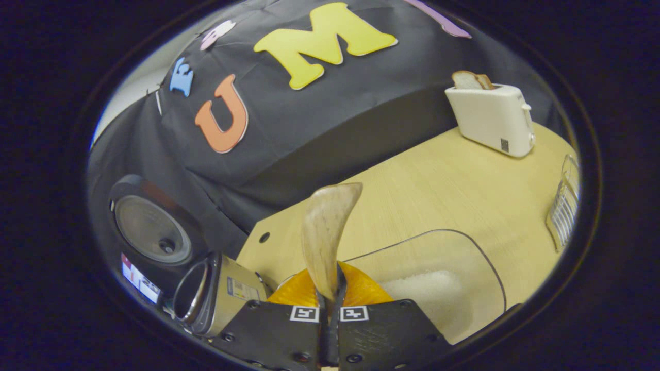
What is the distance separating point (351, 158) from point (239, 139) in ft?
1.495

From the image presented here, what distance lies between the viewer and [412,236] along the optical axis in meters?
0.263

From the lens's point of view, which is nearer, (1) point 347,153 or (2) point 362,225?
(2) point 362,225

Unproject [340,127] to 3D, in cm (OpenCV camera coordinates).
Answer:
(4.0, -26.5, 49.3)

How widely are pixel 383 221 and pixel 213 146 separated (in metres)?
0.787

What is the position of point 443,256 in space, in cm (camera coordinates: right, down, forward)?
(17.2, 9.5, 19.6)

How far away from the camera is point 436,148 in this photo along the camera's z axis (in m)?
0.404

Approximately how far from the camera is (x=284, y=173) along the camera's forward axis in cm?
65.6

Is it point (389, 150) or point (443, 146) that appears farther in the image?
point (389, 150)

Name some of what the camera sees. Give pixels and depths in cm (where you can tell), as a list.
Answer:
- clear rice container (464, 267)
- toaster (492, 121)
- wooden spoon (326, 232): 9.1 cm

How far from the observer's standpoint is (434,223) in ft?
0.830

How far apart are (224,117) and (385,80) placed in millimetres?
616

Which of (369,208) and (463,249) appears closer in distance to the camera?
(463,249)

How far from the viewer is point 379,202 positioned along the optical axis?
0.389m

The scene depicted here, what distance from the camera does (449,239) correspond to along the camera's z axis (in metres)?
0.210

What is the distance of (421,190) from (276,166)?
52.5 centimetres

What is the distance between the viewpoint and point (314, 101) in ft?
1.461

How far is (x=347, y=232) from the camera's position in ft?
1.223
